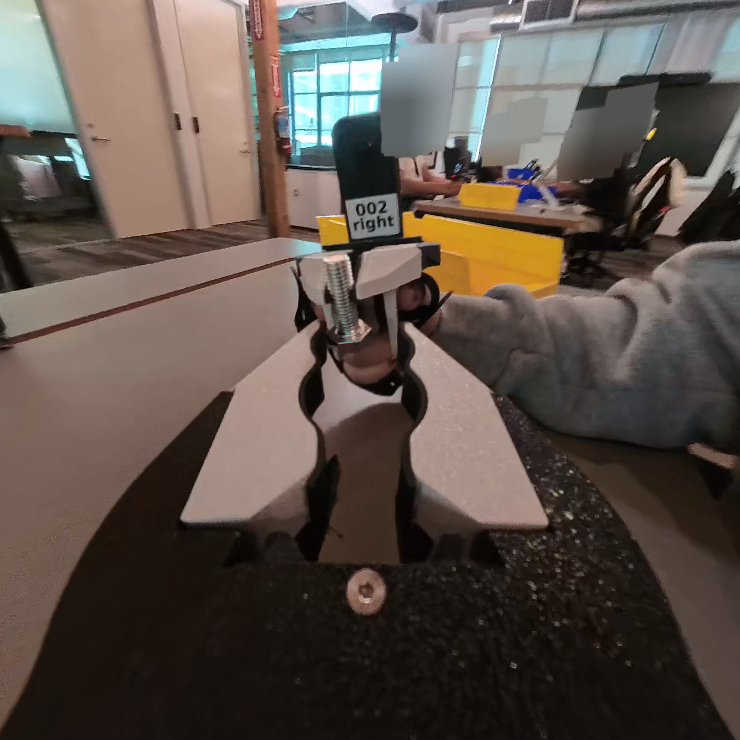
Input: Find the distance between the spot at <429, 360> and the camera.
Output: 4.3 inches.
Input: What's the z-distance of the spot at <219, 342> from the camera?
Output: 14.1 inches.
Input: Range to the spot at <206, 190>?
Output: 161.6 inches.
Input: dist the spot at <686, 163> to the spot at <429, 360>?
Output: 239.0 inches.
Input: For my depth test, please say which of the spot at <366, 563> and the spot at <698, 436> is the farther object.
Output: The spot at <698, 436>.
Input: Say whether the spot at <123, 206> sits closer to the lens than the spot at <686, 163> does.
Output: Yep.
